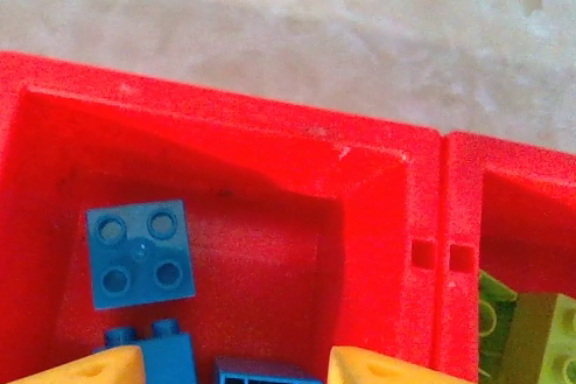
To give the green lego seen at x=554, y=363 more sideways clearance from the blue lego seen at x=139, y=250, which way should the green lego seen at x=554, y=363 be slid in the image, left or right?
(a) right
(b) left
(a) right

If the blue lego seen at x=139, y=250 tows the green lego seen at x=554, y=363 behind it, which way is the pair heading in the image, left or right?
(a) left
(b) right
(a) left

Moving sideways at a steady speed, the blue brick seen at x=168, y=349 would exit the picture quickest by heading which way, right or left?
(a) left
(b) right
(a) left

